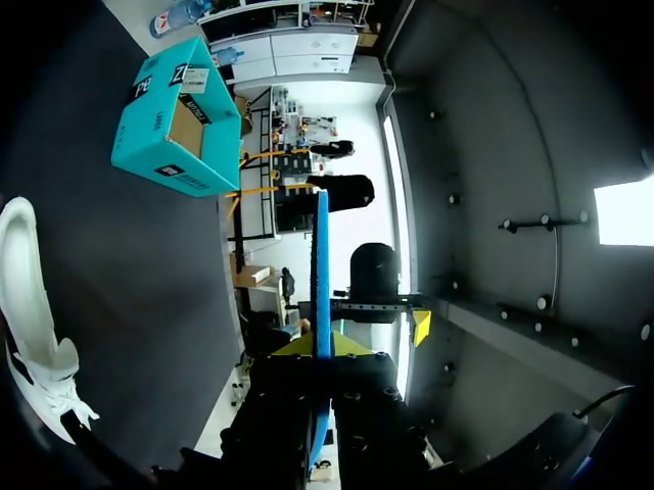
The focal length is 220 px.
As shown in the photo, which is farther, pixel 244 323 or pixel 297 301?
pixel 297 301

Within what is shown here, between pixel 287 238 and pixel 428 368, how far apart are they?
3292 millimetres

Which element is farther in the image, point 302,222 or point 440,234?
point 440,234

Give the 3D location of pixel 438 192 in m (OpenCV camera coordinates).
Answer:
(1.794, -0.915, 2.987)

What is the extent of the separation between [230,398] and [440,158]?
4578 mm

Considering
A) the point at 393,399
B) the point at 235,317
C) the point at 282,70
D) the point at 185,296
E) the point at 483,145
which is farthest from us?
the point at 282,70

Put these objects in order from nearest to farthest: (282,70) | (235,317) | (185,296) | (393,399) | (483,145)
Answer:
(393,399) < (185,296) < (235,317) < (483,145) < (282,70)

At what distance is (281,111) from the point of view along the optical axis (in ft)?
8.959

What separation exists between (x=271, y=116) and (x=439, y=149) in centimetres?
265.9

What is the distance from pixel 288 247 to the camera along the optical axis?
321.5cm

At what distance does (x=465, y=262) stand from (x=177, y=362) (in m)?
3.347

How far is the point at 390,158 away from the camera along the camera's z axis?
301.1 centimetres

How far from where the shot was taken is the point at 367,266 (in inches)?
11.18

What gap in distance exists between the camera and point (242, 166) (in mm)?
3062

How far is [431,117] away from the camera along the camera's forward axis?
110.99 inches

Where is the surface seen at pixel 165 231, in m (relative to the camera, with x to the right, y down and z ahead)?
(-0.400, -0.048, 0.431)

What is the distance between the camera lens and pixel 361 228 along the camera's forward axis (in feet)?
10.655

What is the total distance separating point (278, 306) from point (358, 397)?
265.1 centimetres

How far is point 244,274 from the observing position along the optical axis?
251.8 cm

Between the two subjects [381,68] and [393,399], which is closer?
[393,399]

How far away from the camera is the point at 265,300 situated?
2.984m

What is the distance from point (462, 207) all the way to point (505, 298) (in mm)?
1439

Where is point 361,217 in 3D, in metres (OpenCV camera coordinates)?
(0.551, -0.496, 3.245)
